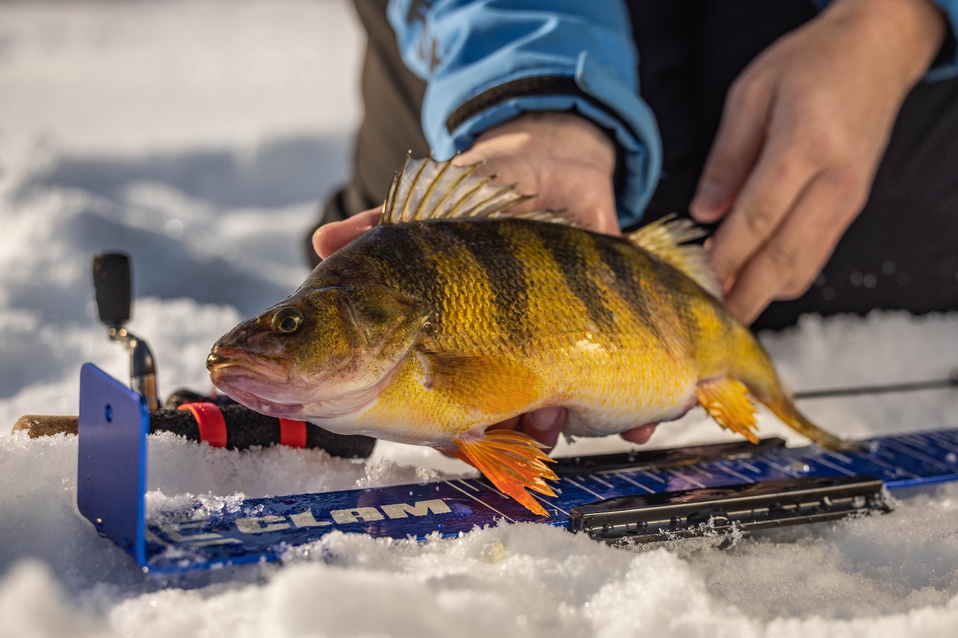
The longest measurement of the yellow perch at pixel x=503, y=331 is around 26.5 cm.
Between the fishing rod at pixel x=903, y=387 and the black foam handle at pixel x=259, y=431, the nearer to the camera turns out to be the black foam handle.
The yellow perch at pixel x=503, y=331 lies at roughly 48.0 cm from the camera.
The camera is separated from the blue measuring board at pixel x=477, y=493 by 48.8 cm.
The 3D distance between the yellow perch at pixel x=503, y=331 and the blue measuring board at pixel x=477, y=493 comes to 6.9 cm.
